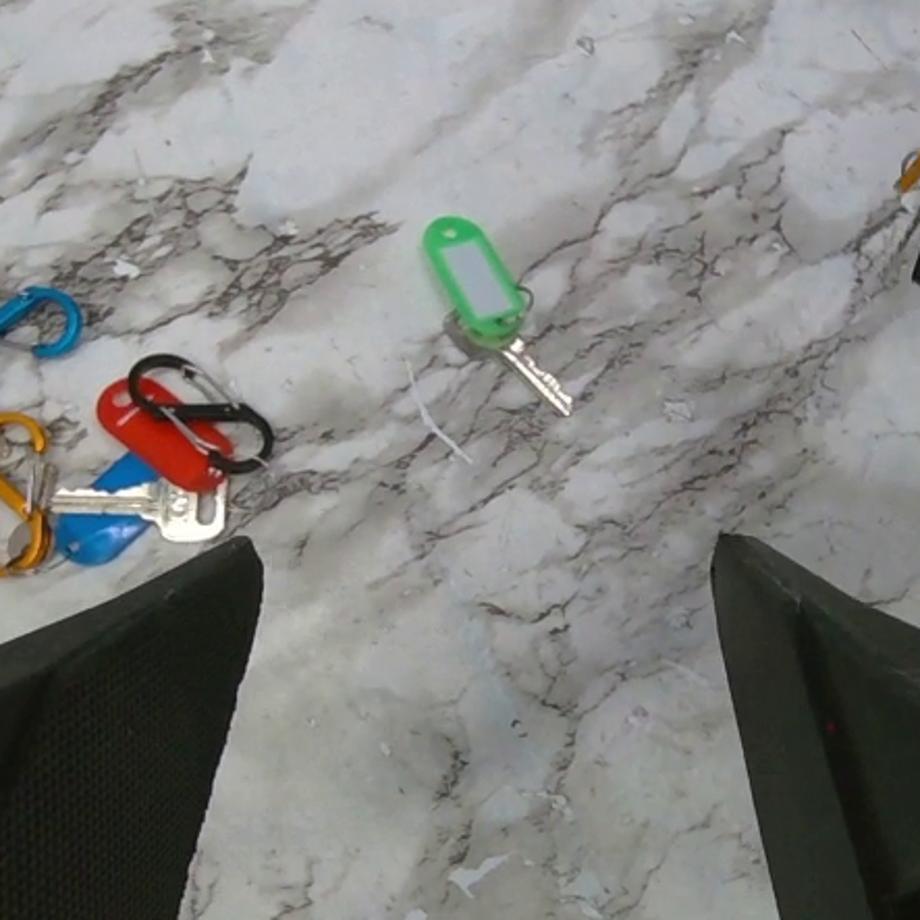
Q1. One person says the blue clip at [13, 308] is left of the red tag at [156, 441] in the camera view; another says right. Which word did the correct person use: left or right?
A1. Left.

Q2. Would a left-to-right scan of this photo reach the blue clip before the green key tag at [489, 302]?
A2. Yes.

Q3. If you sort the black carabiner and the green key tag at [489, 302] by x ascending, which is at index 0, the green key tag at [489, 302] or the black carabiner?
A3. The black carabiner.

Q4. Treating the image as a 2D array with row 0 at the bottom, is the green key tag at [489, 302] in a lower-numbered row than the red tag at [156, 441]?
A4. No.

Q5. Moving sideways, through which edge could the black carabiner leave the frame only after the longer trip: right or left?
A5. Right.

